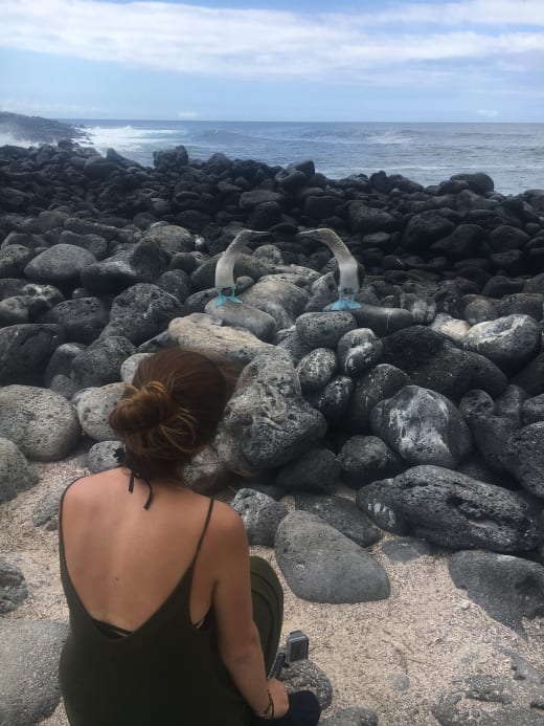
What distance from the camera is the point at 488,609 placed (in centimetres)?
300

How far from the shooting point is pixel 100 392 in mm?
4547

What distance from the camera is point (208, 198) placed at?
13180mm

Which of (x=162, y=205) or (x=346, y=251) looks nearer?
(x=346, y=251)

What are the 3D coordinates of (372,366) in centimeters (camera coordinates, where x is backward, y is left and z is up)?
(-463, -75, -2)

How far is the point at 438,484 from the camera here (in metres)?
3.49

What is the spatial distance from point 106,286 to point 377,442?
149 inches

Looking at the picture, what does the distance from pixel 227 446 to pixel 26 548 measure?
1.30 metres

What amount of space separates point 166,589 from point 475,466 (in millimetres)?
2952

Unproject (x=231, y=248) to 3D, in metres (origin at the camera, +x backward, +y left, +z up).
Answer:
(-6.11, 0.39, 1.12)

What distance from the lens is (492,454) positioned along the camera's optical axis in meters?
3.93

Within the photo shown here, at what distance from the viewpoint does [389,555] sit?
11.3ft

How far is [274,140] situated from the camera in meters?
39.4

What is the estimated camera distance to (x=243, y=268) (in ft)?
22.4

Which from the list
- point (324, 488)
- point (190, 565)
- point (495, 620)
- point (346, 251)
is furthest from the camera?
point (346, 251)

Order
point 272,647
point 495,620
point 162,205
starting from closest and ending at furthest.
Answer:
point 272,647
point 495,620
point 162,205

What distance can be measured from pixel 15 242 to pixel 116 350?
14.4ft

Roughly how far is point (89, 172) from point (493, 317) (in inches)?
567

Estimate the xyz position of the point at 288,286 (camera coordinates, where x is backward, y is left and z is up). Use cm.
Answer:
(-638, -17, 78)

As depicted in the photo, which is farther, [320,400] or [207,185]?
[207,185]

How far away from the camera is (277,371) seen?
4.16m

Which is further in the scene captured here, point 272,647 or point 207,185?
point 207,185

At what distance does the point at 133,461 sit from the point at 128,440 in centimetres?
7
